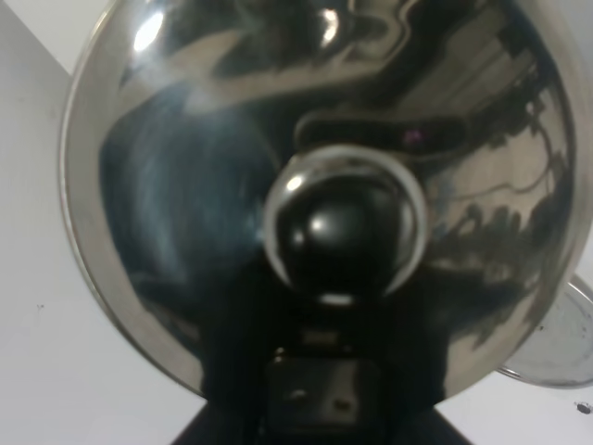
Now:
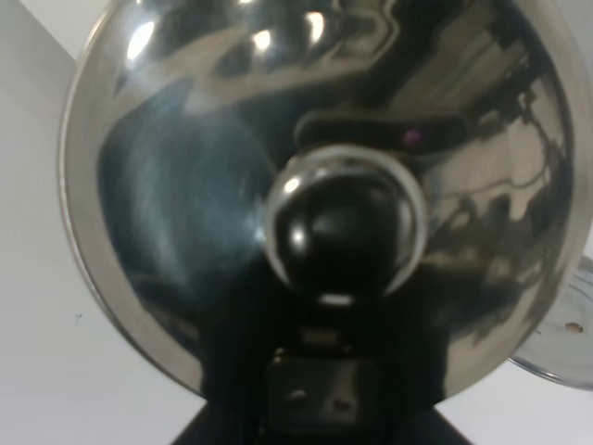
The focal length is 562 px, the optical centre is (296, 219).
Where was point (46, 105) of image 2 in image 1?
[12, 89]
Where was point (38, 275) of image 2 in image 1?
out of view
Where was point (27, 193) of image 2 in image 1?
out of view
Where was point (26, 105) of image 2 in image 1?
out of view
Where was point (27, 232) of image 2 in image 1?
out of view
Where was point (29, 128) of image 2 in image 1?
out of view
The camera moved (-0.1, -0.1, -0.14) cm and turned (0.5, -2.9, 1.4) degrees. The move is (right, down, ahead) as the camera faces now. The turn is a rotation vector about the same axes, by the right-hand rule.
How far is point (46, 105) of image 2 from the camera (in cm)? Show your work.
In image 1: (12, 89)
Lens distortion: small
Without the rotation = (12, 89) rotated by (-0.5, 2.9, -1.4) degrees = (44, 104)
Disparity in x = 44 - 46 = -2 px, too small to triangulate
Estimated depth ≈ 47.5 cm
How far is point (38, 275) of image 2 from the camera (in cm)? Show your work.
In image 1: out of view, so can't triangulate
Estimated depth ≈ 46.7 cm
